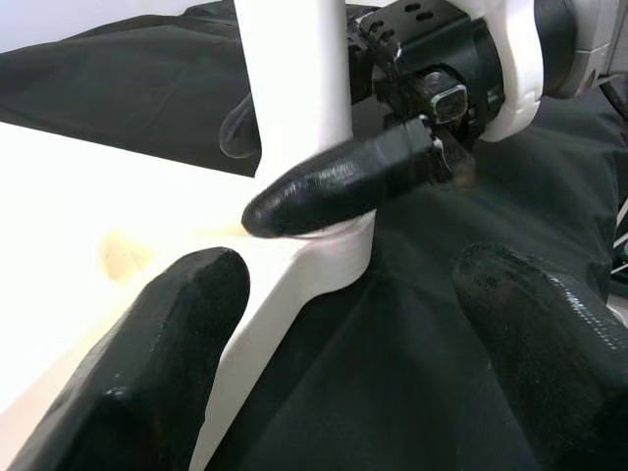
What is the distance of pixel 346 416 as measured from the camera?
0.171 meters

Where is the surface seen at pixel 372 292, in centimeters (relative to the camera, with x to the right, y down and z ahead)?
(3.0, 3.1, 21.5)

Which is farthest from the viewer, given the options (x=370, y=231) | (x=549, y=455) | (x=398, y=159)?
(x=370, y=231)

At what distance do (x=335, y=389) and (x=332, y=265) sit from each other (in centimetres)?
5.6

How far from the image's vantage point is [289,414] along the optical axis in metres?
0.171

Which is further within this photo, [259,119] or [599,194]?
[599,194]

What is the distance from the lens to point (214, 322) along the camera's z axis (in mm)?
79

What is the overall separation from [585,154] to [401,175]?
22.8 centimetres

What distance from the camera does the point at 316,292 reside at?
0.650 ft

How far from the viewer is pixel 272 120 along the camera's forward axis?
0.147 meters

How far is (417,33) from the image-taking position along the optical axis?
0.432 feet

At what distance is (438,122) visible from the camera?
130mm

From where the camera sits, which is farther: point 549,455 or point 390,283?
point 390,283

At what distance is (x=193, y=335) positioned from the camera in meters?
0.070

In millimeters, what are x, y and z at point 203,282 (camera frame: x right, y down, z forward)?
(-22, 9, 78)

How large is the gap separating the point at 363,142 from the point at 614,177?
0.805ft

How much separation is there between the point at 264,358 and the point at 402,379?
2.54 inches

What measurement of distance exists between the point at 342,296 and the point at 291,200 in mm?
99

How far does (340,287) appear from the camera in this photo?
0.202 meters

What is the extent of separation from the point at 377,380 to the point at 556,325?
12.9 centimetres

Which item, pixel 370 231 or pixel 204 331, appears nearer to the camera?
pixel 204 331

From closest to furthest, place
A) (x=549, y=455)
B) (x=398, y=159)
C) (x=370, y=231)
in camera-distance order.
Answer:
1. (x=549, y=455)
2. (x=398, y=159)
3. (x=370, y=231)

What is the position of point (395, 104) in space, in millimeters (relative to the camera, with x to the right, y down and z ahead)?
(31, -51, 155)
